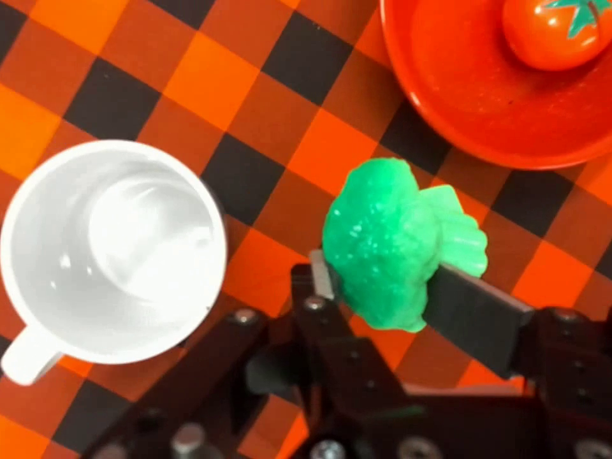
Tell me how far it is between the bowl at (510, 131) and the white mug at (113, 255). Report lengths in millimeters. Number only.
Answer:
246
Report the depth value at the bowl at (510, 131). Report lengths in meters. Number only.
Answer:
0.283
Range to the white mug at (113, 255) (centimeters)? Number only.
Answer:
26.9
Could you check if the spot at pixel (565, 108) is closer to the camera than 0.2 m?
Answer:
no
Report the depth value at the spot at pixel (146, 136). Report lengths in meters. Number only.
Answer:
0.272
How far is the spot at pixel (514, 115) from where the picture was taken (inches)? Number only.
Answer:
11.6
